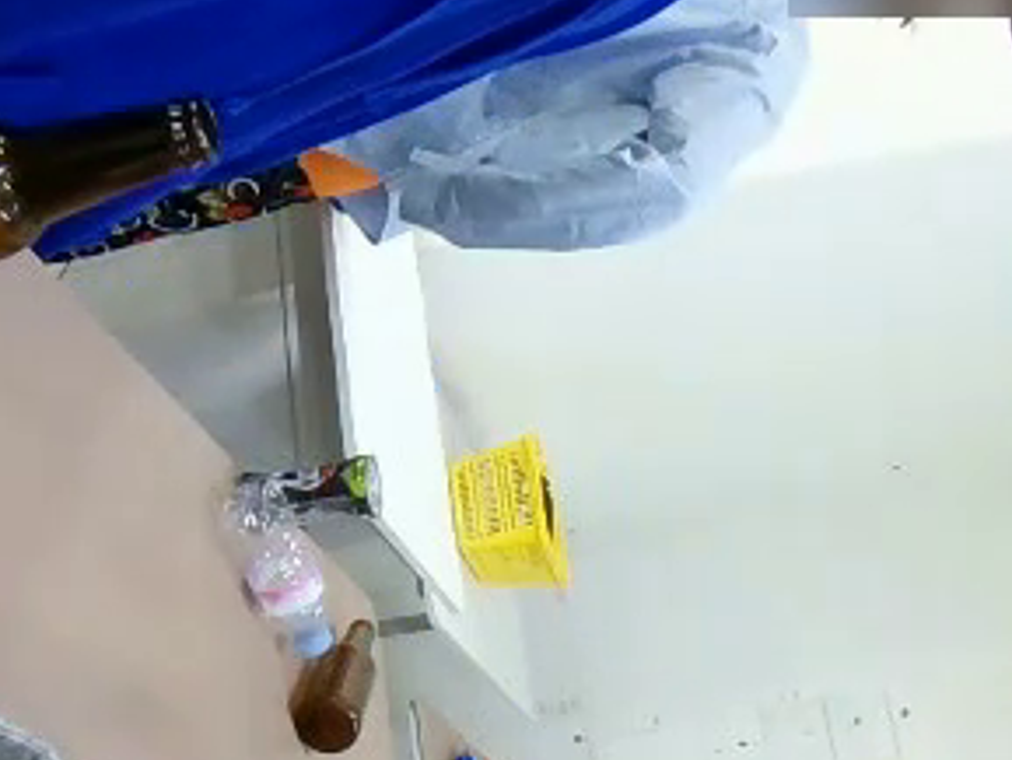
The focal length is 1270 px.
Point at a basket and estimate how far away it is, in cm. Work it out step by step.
Pixel: (498, 488)
Endpoints: (489, 452), (523, 585)
Size in pixels = √((523 - 489)² + (585 - 452)²) = 137 px
Real size ≈ 27.4 cm
Depth = focal length × real size / size in pixels = 1270 × 27.4 / 137 = 254.0 cm
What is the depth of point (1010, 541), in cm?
365.1
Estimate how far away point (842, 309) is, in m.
2.819
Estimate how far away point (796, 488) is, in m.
3.809
